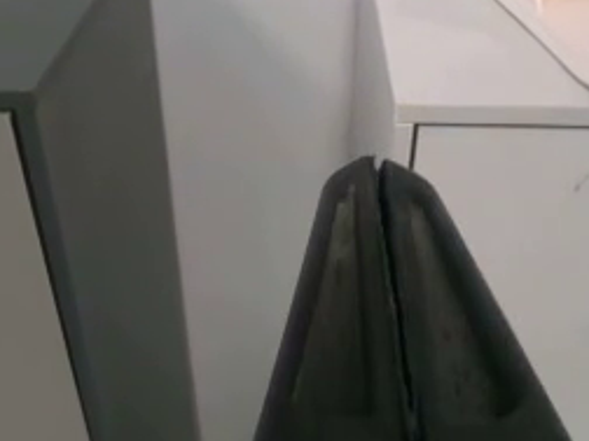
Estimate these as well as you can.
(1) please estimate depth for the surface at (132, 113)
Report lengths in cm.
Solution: 58 centimeters from the camera.
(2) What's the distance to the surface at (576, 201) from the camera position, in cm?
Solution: Looks like 40 centimeters.
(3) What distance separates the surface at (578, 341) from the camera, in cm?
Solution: Depth: 47 centimeters.
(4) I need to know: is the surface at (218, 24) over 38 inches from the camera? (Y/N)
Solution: N
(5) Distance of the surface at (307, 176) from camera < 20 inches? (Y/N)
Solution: N
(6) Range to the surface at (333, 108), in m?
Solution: Roughly 0.72 meters.
